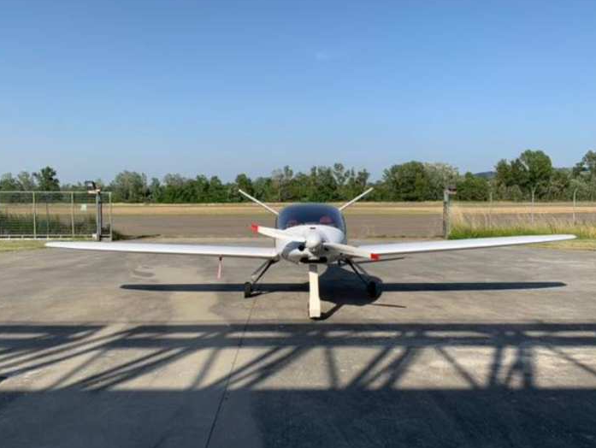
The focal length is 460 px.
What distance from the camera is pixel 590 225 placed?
2275cm

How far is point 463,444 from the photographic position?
3377mm

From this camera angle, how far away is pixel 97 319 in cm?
709

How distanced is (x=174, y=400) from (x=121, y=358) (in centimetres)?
144

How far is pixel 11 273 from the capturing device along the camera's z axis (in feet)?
38.7

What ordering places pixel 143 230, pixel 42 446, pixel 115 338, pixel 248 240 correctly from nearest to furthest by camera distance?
pixel 42 446 < pixel 115 338 < pixel 248 240 < pixel 143 230

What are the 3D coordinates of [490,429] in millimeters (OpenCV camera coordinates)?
(1483, 1587, 3588)

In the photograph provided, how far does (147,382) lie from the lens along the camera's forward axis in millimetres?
4507

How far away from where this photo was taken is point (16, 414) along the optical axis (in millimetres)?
3815

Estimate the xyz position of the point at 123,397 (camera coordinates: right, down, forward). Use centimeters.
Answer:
(-158, 157, 417)

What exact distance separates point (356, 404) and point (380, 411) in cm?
23

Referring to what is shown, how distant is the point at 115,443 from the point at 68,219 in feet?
71.4

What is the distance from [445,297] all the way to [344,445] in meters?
6.04

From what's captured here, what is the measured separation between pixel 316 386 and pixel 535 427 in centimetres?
185

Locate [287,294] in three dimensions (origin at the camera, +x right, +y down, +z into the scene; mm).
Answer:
(-205, 1398, 9177)

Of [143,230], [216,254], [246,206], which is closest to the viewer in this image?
[216,254]

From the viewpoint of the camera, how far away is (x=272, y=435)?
3.47 m

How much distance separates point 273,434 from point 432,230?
82.0 ft

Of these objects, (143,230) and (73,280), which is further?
(143,230)

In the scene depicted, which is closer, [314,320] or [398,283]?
[314,320]

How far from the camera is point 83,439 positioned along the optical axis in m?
3.41

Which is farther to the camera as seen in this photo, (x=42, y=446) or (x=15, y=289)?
(x=15, y=289)

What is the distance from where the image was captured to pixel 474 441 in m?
3.41
